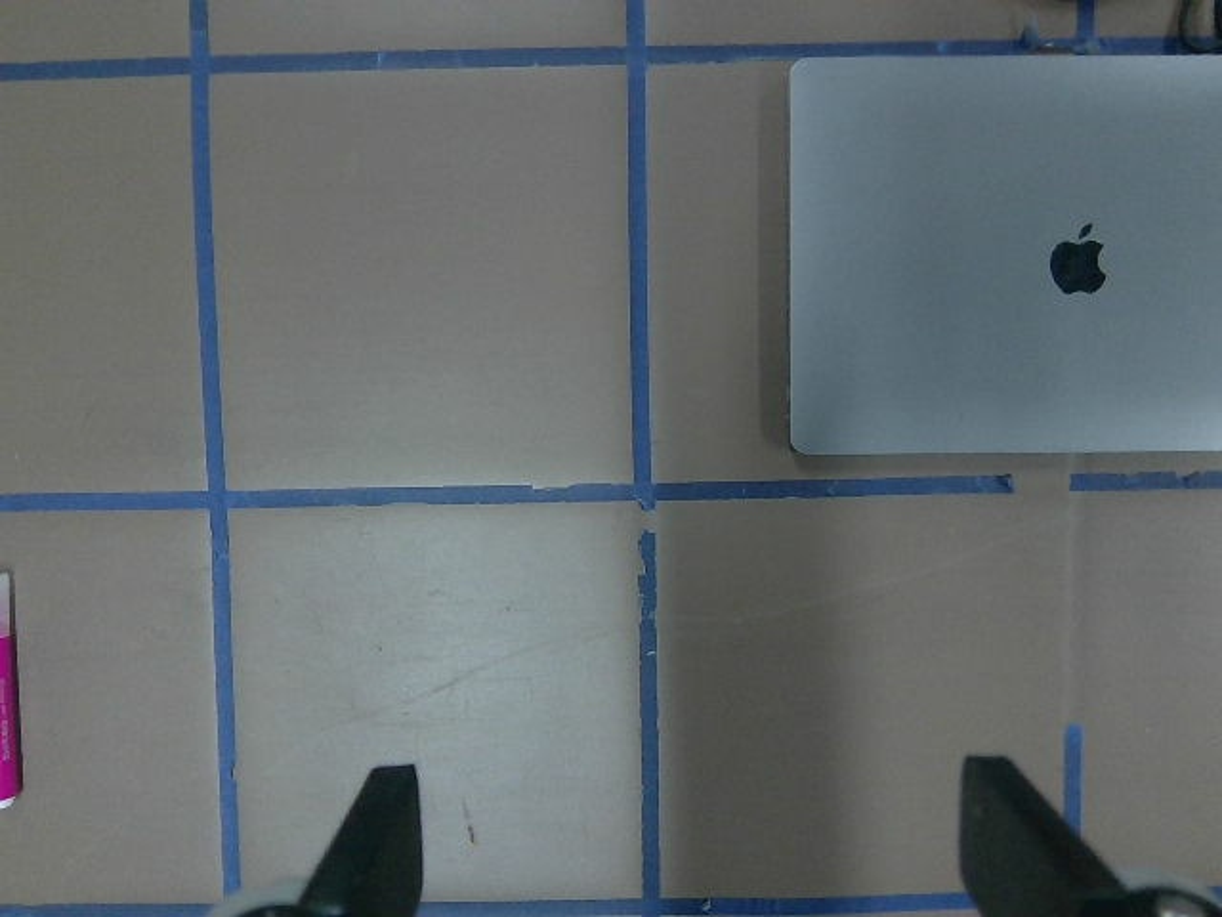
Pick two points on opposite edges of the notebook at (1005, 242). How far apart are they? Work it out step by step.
Physical size ≈ 21.2 cm
Edges: (1005, 56), (1005, 451)
Size in pixels = 451 − 56 = 395 px
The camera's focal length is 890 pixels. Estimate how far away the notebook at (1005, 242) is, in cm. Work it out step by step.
Distance = focal length × physical size ÷ size in pixels = 890 × 21.2 ÷ 395 = 47.8 cm
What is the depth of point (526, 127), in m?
0.487
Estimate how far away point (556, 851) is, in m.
0.509
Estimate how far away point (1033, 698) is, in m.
0.503
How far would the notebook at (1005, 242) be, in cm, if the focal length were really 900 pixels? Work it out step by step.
Distance = focal length × physical size ÷ size in pixels = 900 × 21.2 ÷ 395 = 48.3 cm
